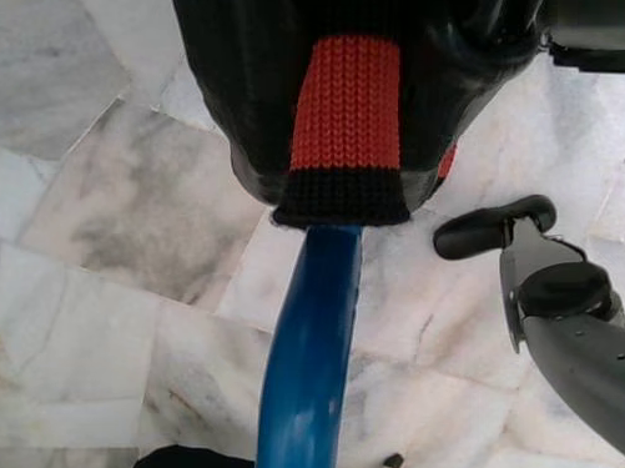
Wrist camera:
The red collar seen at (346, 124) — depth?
58 mm
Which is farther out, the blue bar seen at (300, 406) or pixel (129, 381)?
pixel (129, 381)
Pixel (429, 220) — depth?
766 mm
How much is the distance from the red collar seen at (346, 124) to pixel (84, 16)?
846 mm
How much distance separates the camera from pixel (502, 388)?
842 mm
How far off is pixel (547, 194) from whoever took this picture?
741 mm
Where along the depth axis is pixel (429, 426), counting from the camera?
886 mm
